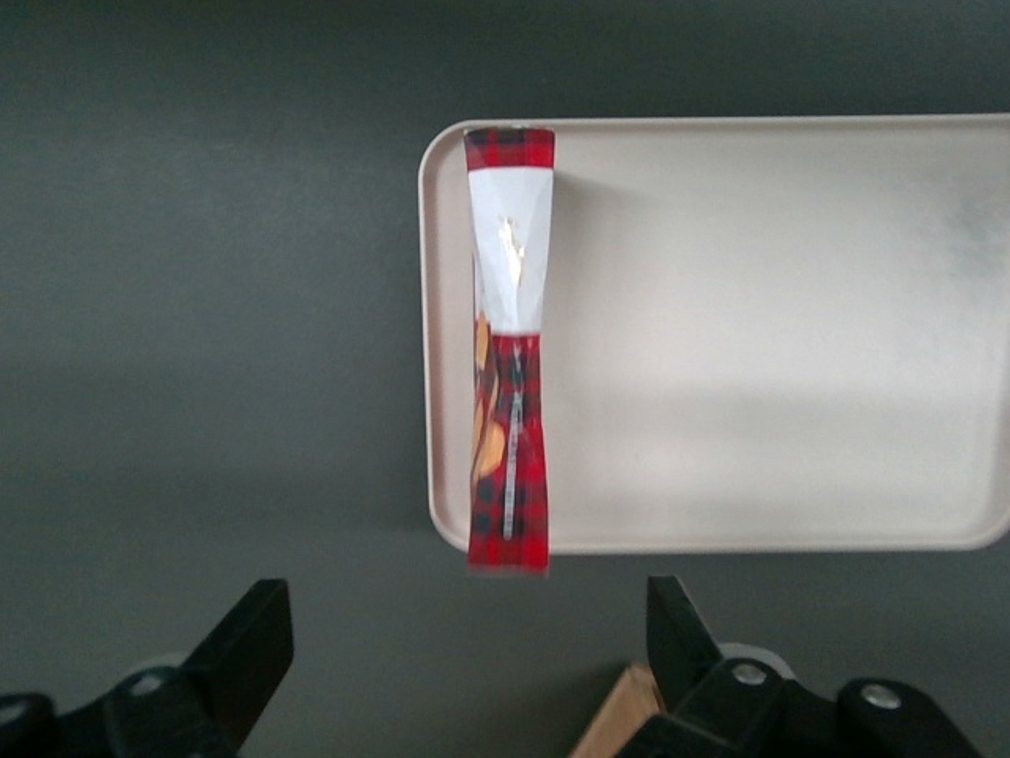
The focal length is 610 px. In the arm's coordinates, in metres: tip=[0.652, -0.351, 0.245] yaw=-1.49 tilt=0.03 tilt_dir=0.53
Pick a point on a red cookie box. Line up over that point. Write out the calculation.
Red cookie box: pixel (508, 349)
Going straight down, the gripper lands at: (486, 460)
Gap right in the picture ≈ 0.011 m
Gap up in the picture ≈ 0.053 m
Picture right, in the arm's axes = (cos(yaw), sin(yaw)) = (cos(-1.49), sin(-1.49)) = (0.081, -0.997)
Picture up, in the arm's axes = (-sin(yaw), cos(yaw)) = (0.997, 0.081)
Move = gap right * picture right + gap up * picture up = 0.011 * (0.081, -0.997) + 0.053 * (0.997, 0.081) = (0.054, -0.007) m
Target = tip + move = (0.652, -0.351) + (0.054, -0.007) = (0.706, -0.358) m
Length of the move = sqrt(0.054^2 + (-0.007)^2) = 0.054 m
Lined up before the move (within 0.02 m)? 0.054 >= 0.02, so no
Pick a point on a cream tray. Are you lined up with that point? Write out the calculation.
Cream tray: pixel (756, 316)
Going straight down, the gripper lands at: (486, 460)
Gap right in the picture ≈ 0.163 m
Gap up in the picture ≈ 0.063 m
Picture right, in the arm's axes = (cos(yaw), sin(yaw)) = (cos(-1.49), sin(-1.49)) = (0.081, -0.997)
Picture up, in the arm's axes = (-sin(yaw), cos(yaw)) = (0.997, 0.081)
Move = gap right * picture right + gap up * picture up = 0.163 * (0.081, -0.997) + 0.063 * (0.997, 0.081) = (0.076, -0.157) m
Target = tip + move = (0.652, -0.351) + (0.076, -0.157) = (0.728, -0.508) m
Length of the move = sqrt(0.076^2 + (-0.157)^2) = 0.174 m
Lined up (within 0.02 m)? 0.174 >= 0.02, so no
